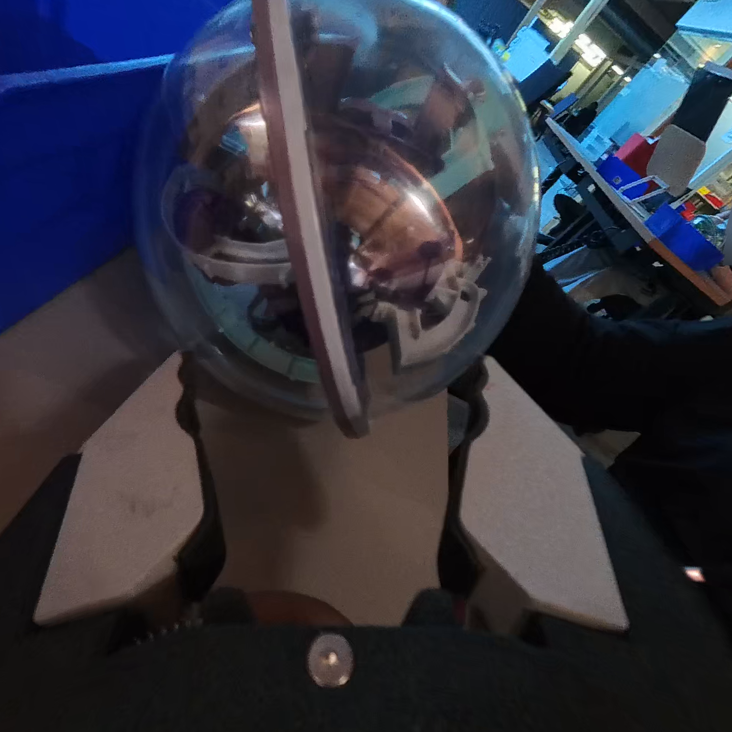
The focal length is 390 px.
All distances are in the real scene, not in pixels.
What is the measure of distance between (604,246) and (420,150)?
2665 millimetres

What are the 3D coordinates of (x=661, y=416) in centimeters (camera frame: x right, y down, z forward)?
(27.7, 5.1, 39.9)

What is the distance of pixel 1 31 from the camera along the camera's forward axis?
0.846ft

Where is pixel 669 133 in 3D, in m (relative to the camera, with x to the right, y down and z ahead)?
(1.494, -1.151, 2.182)

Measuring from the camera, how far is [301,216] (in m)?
0.082

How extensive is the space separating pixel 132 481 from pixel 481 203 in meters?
0.111

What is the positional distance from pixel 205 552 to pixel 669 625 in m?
0.073

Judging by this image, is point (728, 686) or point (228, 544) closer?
point (728, 686)

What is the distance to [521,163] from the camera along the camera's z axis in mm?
121

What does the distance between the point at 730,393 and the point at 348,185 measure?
408mm

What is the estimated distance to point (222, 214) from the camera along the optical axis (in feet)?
0.337

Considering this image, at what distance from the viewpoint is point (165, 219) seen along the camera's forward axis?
0.362 feet

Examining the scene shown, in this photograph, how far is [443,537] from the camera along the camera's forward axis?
2.96 inches

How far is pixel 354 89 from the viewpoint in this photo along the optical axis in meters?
0.104

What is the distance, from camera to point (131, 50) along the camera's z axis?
304 mm

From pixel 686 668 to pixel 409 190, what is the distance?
0.104m

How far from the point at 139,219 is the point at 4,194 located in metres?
0.033

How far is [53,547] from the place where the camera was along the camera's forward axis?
0.061 metres

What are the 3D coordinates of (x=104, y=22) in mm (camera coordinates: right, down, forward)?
(-202, -260, 296)
